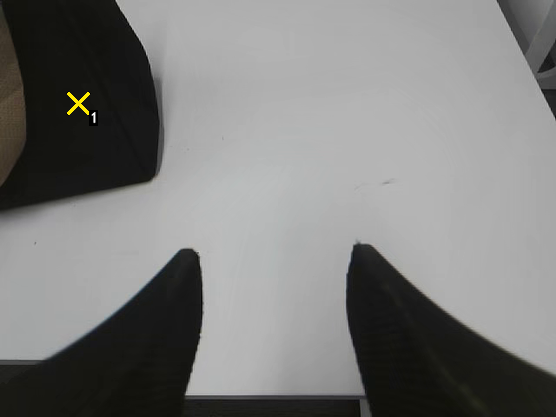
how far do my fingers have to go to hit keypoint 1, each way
141 mm to the left, 2 mm up and 219 mm forward in the hand's frame.
